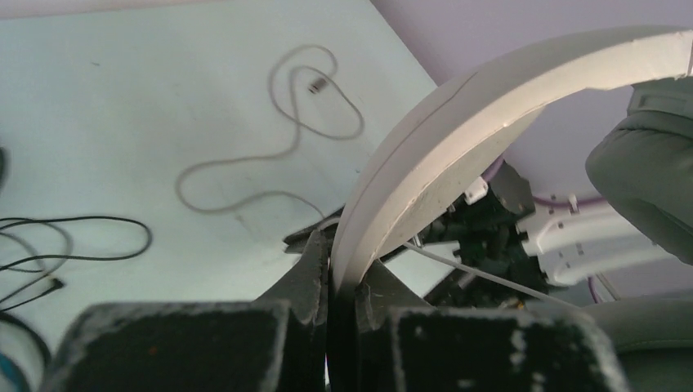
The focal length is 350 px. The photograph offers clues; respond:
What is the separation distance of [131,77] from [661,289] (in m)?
1.062

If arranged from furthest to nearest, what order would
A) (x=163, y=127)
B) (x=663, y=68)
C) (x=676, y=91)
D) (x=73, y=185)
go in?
(x=163, y=127), (x=73, y=185), (x=676, y=91), (x=663, y=68)

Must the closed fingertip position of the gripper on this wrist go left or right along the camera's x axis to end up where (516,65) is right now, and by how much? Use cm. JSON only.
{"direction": "right", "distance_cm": 4.2}

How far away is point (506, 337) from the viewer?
0.032 metres

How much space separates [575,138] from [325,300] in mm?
830

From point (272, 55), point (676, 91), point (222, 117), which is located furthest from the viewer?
point (272, 55)

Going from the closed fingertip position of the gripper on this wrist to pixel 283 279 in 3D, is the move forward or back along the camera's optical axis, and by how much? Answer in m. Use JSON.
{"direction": "back", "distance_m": 0.058}

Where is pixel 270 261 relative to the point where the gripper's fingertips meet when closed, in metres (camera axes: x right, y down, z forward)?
(-0.114, 0.079, 0.373)

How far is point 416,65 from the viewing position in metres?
0.887

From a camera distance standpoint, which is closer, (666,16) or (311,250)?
(311,250)

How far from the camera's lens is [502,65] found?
86 millimetres

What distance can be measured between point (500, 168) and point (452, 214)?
65 mm

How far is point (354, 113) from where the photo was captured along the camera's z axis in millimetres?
727

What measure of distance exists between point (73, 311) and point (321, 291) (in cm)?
46.0

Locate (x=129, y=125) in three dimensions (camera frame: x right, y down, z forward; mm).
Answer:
(-330, -108, 524)

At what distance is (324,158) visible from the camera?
0.646 metres

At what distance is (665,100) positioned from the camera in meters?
0.102

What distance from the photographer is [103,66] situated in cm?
54.7

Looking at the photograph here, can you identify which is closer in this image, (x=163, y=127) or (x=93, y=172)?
(x=93, y=172)

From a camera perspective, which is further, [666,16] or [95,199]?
[666,16]

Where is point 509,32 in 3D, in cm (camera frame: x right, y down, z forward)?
(34.4, -35.3, 74.6)

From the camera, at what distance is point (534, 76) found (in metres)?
0.074

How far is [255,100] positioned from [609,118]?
68.2 cm

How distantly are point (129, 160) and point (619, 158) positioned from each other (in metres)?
0.562

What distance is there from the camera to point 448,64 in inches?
34.60

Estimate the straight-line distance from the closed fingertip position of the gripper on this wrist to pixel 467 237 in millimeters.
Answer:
286

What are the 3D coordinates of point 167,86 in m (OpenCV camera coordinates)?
(-0.300, -0.183, 0.578)
